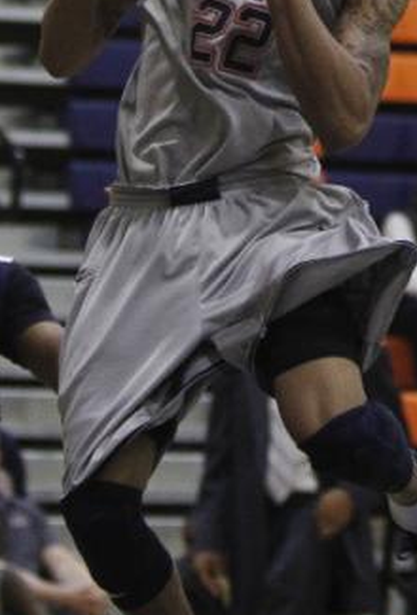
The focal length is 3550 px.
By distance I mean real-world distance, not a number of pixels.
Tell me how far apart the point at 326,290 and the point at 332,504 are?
423 cm

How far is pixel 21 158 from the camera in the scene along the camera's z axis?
14.6 m

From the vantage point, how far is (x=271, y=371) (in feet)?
20.9

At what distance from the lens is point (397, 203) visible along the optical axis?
54.1 ft

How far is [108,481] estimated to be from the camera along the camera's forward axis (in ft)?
20.8

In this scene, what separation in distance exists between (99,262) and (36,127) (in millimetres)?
10459

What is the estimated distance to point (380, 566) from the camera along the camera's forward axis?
13735 mm

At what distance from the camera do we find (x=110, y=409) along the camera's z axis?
6.32m

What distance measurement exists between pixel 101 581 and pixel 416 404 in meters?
8.31

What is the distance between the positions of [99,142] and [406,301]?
2347 mm

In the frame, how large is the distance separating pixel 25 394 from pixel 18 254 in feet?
3.23

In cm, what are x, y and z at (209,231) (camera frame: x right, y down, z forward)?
(0, -14, 639)

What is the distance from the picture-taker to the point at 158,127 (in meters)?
6.54

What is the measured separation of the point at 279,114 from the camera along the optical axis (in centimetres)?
643

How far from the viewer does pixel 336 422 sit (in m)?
6.16

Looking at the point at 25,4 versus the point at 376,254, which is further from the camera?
the point at 25,4

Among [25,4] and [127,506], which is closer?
[127,506]

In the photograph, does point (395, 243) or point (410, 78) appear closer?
point (395, 243)

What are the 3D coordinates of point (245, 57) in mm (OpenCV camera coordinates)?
(67, -451, 6399)

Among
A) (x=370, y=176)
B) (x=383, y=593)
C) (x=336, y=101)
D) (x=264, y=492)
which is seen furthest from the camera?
(x=370, y=176)

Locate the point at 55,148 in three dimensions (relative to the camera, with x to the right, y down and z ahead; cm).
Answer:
(-72, -75, 1667)

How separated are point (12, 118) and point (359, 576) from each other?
6544 mm

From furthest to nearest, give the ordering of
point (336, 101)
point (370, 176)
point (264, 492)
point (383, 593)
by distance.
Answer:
1. point (370, 176)
2. point (383, 593)
3. point (264, 492)
4. point (336, 101)
